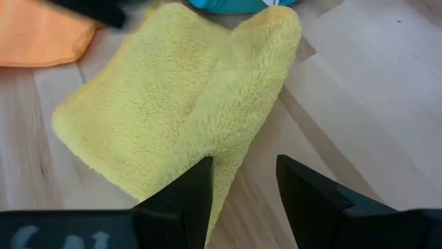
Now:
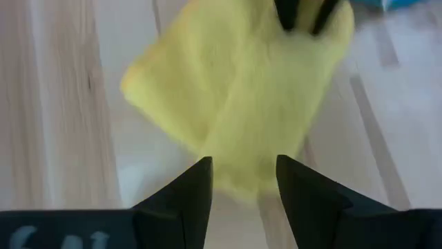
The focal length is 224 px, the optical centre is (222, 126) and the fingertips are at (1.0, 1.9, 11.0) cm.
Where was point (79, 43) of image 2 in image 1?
[31, 134]
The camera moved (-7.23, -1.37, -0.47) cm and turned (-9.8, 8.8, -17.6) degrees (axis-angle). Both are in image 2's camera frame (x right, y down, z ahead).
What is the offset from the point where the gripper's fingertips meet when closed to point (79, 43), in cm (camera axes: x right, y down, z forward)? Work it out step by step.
Match in image 1: (31, 134)
Lens distortion: small
With the camera's turn undone = (31, 134) rotated by (9.8, -8.8, 17.6) degrees = (-31, 18)
Disparity in x = -31 - 79 = -110 px
Pixels from centre = -31 - 222 = -253 px
Depth = (focal length * move right - pixels from centre * move ahead) / disparity = (224 * (-7.23) - (-253) * (-0.47)) / (-110) = (-1619.52 - 118.91) / (-110) = -1738.43 / (-110) = 15.8 cm
Right of the camera ≈ -10.3 cm
Down from the camera ≈ -6.0 cm
Offset = (right, down, depth) - fingertips = (-10.3, -6.0, 15.8) - (1.0, 1.9, 11.0) = (-11.3, -7.9, 4.8) cm
Between the fingers? no
